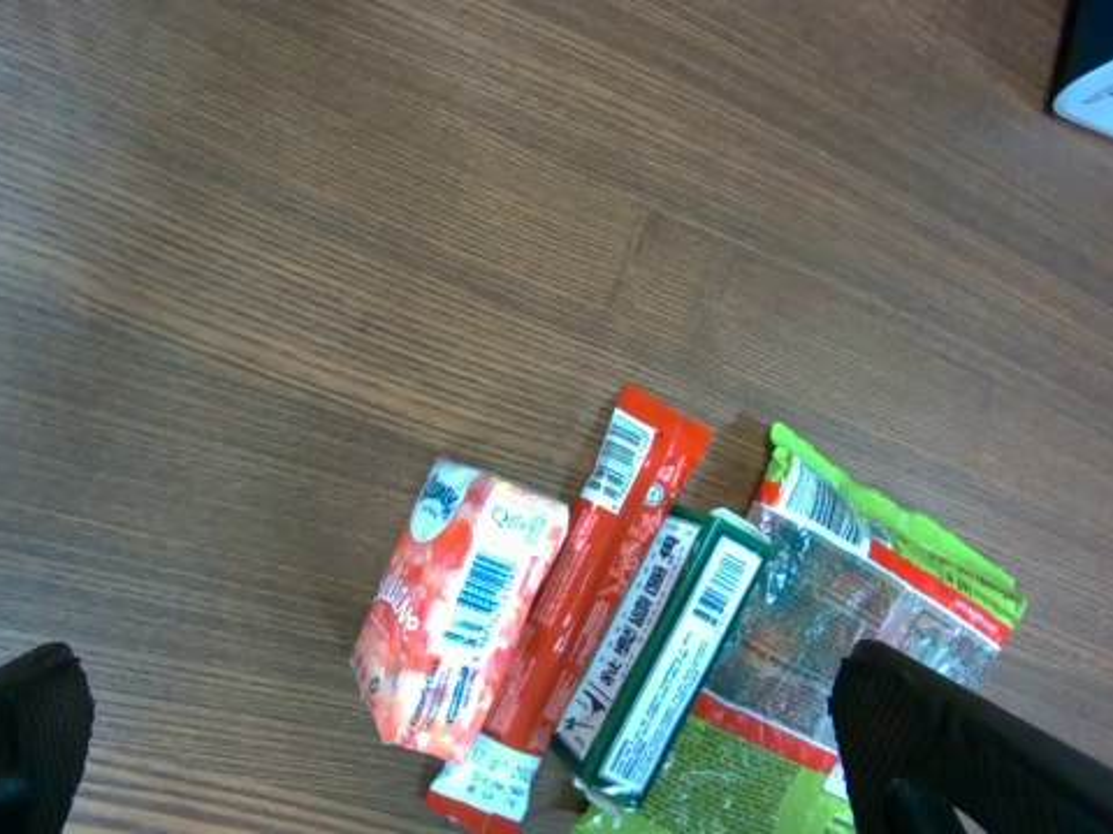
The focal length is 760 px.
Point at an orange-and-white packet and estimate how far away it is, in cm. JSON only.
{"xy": [488, 529], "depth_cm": 19.1}
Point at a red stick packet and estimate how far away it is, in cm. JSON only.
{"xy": [657, 441], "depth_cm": 25.4}
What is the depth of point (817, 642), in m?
0.260
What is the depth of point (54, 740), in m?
0.087
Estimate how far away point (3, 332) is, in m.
0.206
